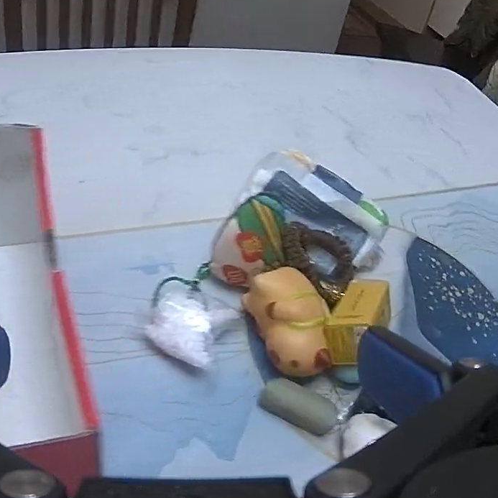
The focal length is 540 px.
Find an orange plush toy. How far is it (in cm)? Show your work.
Position in the image: (284, 303)
Endpoints: (268, 272), (318, 373)
Apparent size = sqrt((318 - 268)**2 + (373 - 272)**2) = 113 px
True size ~ 7.3 cm
Distance = focal length * true size / apparent size = 540 * 7.3 / 113 = 34.9 cm
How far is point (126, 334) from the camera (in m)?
0.35
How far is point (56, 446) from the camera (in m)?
0.19
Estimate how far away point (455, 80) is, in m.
0.74
